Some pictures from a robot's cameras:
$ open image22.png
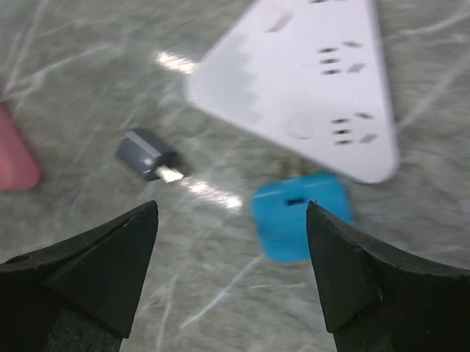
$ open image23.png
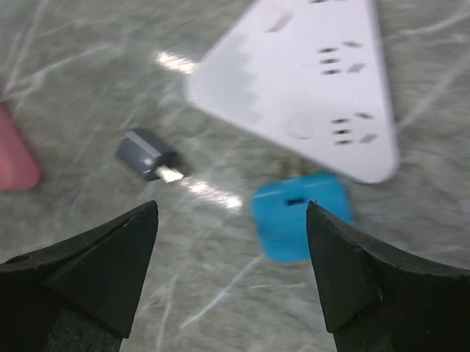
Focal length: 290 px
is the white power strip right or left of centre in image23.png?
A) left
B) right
B
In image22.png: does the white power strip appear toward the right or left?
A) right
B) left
A
